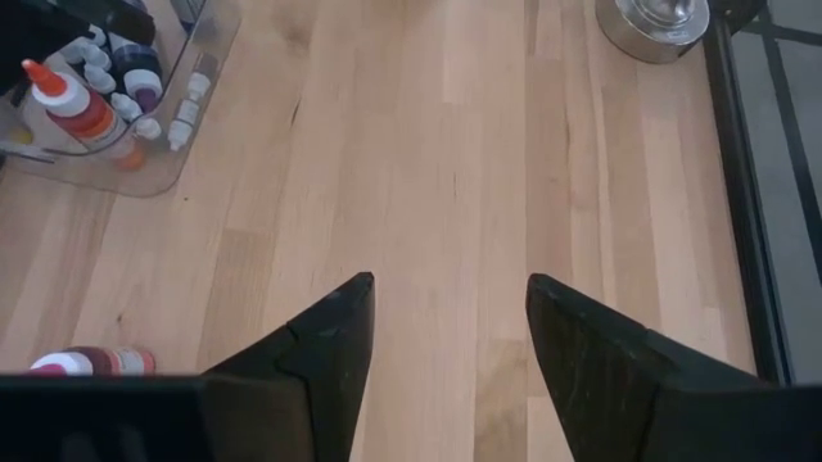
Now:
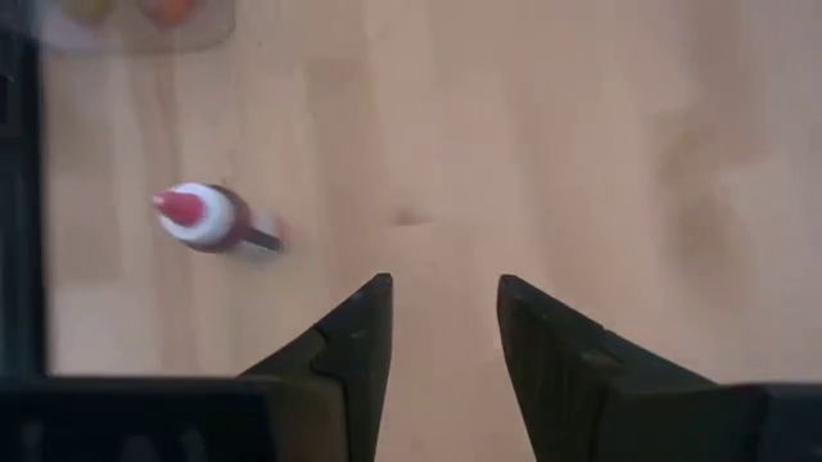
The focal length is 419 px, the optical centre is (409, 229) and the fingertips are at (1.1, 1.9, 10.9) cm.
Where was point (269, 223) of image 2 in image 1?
[139, 364]
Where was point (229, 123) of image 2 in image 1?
[143, 262]
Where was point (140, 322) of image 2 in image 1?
out of view
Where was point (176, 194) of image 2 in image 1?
[40, 364]
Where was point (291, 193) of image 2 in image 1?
[175, 336]
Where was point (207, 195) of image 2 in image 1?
[67, 362]
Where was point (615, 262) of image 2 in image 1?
out of view
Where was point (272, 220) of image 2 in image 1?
[144, 362]
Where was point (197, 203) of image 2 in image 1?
[56, 373]
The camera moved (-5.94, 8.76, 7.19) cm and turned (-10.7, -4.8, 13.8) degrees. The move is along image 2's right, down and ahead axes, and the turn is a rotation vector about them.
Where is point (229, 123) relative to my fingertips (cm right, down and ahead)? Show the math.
In image 1: (143, 262)
Lens distortion: small
Without the rotation = (143, 262) rotated by (10.7, 4.8, -13.8) degrees = (197, 240)
Disparity in y = 240 - 123 = 117 px
Pixels from centre = 240 - 229 = 11 px
Depth = (focal length * move down - pixels from centre * move ahead) / disparity = (419 * 8.76 - 11 * 7.19) / 117 = (3670.44 - 79.09) / 117 = 3591.35 / 117 = 30.7 cm
Right of the camera = (x - centre x) * depth / focal length = (229 - 409) * 30.7 / 419 = -13.2 cm
Down from the camera = (y - centre y) * depth / focal length = (123 - 229) * 30.7 / 419 = -7.8 cm
From the fingertips = (right, down, depth) - fingertips = (-13.2, -7.8, 30.7) - (1.1, 1.9, 10.9) = (-14.3, -9.7, 19.8) cm
Between the fingers? no
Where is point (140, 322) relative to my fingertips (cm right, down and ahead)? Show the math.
In image 1: out of view, so can't triangulate
Depth by eye ≈ 27.7 cm
Right of the camera ≈ -18.0 cm
Down from the camera ≈ 6.3 cm
From the fingertips = (right, down, depth) - fingertips = (-18.0, 6.3, 27.7) - (1.1, 1.9, 10.9) = (-19.1, 4.4, 16.8) cm
Between the fingers? no
